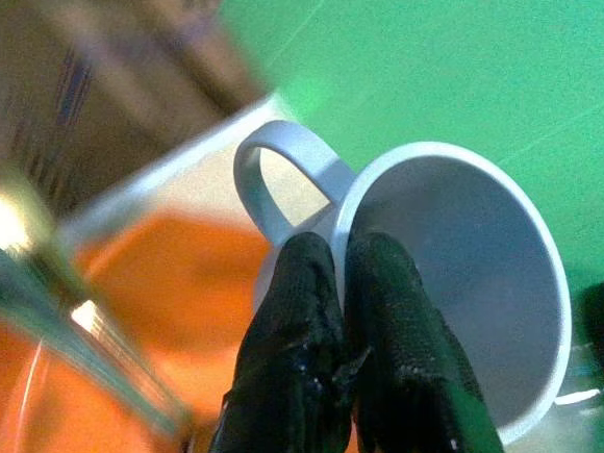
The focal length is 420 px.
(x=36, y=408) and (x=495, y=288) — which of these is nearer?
(x=495, y=288)

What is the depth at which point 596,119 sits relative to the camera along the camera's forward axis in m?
0.25

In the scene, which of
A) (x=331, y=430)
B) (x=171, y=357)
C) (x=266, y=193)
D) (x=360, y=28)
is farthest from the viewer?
(x=360, y=28)

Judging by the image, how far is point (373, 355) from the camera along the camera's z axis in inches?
2.54

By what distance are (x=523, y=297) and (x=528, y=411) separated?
36 mm

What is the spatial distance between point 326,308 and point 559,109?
0.869 ft

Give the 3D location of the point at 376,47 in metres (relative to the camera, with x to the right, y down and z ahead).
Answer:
(0.055, -0.131, 0.306)

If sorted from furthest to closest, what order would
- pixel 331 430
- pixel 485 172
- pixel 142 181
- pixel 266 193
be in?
pixel 142 181 > pixel 266 193 > pixel 485 172 > pixel 331 430

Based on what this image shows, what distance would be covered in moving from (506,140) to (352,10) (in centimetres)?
14.4

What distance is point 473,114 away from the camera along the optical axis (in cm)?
29.0

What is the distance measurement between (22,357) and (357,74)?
275 millimetres

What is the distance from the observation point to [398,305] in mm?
69

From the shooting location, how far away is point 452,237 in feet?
0.47

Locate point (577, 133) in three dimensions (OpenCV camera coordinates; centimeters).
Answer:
(17.4, -5.8, 26.2)

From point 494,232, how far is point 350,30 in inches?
9.21

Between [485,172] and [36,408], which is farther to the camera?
[36,408]

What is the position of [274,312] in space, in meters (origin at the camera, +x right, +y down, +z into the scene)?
(-0.004, 0.014, 0.067)

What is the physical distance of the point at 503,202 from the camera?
0.13 meters

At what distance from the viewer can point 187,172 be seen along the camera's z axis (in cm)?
28.1

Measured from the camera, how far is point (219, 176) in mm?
294

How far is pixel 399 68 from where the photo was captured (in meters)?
0.30

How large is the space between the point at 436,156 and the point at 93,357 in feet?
0.44
